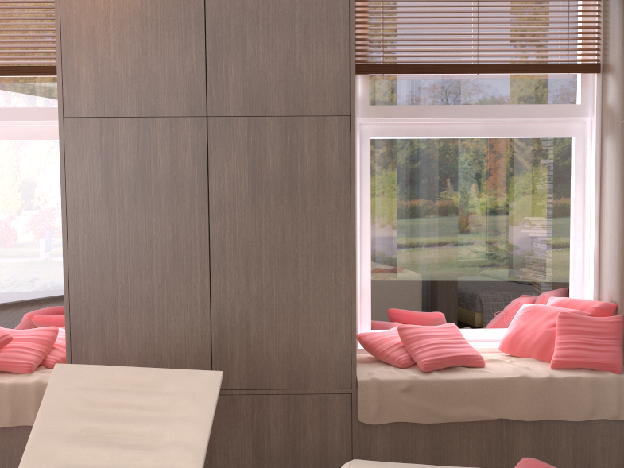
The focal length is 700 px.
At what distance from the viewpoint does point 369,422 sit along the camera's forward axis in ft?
11.1

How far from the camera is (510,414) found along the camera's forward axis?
11.1 feet

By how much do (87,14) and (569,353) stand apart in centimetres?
287

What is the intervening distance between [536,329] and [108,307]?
7.32ft

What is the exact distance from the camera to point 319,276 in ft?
11.1

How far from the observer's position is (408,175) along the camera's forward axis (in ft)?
13.4

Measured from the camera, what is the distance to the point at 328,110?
3.37 meters

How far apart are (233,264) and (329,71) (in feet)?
3.37

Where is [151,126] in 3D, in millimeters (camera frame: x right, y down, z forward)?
(-761, -508, 3395)

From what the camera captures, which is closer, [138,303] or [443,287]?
[138,303]

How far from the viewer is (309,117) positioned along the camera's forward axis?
3.38 m

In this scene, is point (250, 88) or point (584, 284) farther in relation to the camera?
point (584, 284)

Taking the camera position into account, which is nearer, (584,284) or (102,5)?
(102,5)

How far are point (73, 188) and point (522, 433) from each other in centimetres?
248

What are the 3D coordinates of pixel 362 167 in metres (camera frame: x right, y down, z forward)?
(0.29, -0.38, 4.07)

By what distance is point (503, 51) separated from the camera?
391 centimetres

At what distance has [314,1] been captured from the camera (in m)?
3.36

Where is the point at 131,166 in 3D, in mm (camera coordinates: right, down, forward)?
(-858, -321, 3402)

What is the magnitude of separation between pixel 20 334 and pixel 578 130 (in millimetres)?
3308

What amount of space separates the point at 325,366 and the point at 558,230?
1.67m

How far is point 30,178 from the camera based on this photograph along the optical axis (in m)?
4.14
